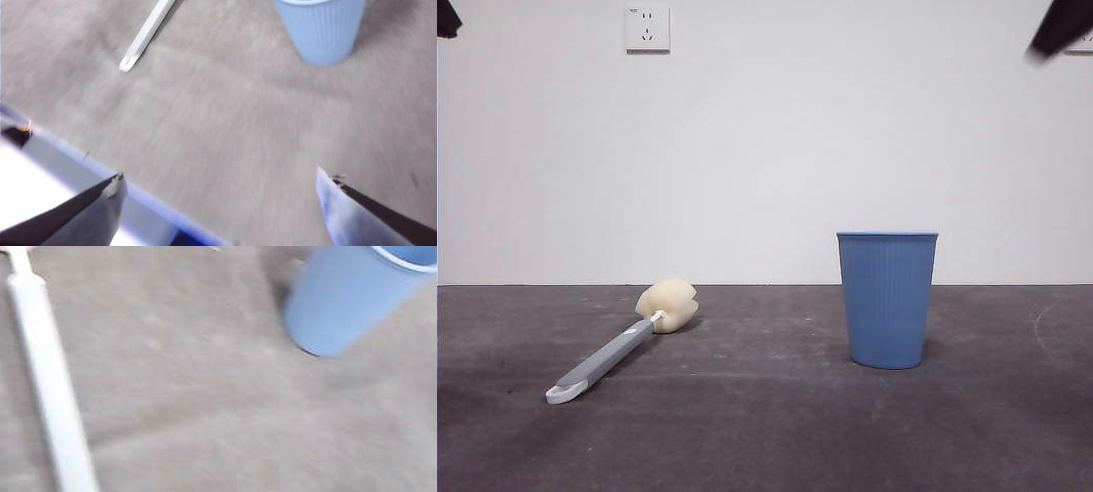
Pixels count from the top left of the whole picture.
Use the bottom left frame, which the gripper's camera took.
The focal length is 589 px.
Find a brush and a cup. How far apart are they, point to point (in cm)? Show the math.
Brush: pixel (40, 332), depth ≈ 34.5 cm
Cup: pixel (363, 266), depth ≈ 35.3 cm
Offset across the image ≈ 19.5 cm
Depth offset = 35.3 - 34.5 = 0.8 cm
Distance = √(offset across the image² + depth offset²) = √(19.5² + 0.8²) = 19.5 cm
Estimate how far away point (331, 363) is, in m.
0.453
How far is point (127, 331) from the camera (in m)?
0.396
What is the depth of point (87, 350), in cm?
37.7
